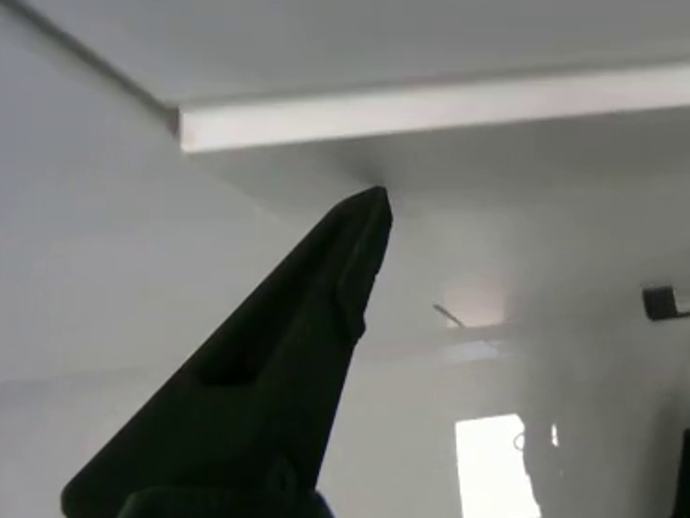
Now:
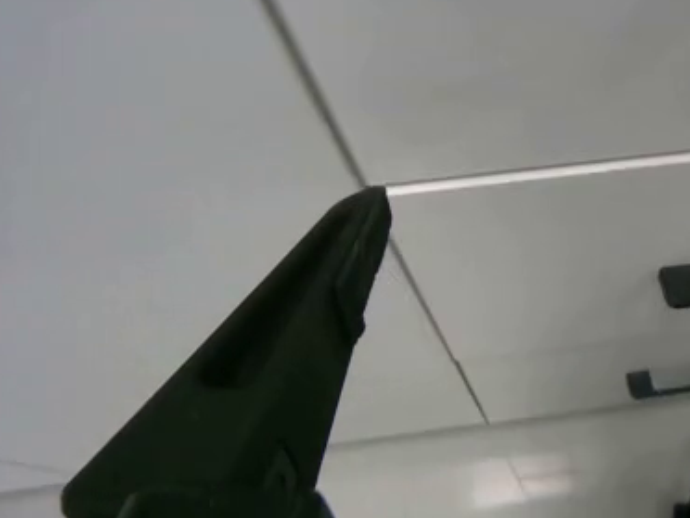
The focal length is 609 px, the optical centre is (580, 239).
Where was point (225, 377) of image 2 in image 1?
on the gripper
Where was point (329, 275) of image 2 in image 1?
on the gripper
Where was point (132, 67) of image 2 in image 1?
out of view
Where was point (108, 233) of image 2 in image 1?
out of view
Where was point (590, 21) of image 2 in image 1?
out of view
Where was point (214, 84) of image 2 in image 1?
out of view
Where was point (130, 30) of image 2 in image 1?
out of view
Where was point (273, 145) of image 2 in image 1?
out of view
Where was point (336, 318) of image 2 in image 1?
on the gripper
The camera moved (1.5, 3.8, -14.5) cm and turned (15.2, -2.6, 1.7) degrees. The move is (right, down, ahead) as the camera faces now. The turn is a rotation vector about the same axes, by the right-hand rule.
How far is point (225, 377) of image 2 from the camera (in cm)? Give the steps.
In image 1: it moves with the camera, so can't triangulate
Depth by eye ≈ 8.4 cm
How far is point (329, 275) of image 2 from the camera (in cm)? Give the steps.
In image 1: it moves with the camera, so can't triangulate
Depth by eye ≈ 10.2 cm
